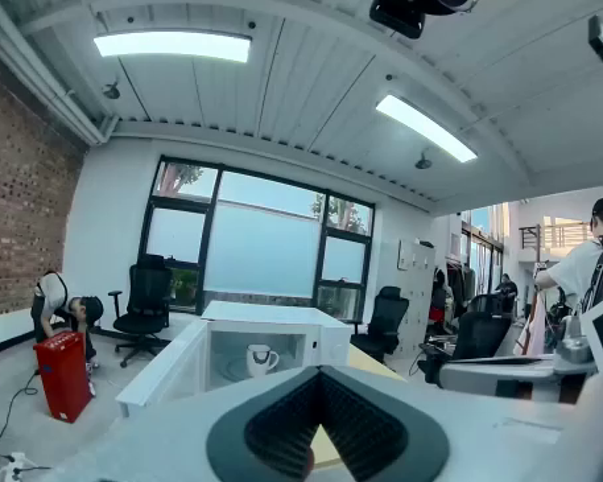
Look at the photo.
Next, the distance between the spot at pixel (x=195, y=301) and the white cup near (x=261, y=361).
2.40 m
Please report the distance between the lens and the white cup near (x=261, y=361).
0.53 m
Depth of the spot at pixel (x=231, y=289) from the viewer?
2.61 m
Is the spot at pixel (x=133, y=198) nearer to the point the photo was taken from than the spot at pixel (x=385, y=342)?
No
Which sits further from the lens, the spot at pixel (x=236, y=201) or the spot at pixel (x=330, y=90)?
The spot at pixel (x=236, y=201)
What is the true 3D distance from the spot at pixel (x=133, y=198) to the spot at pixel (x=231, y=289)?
1.86 m
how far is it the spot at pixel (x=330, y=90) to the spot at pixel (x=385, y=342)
2.64 m
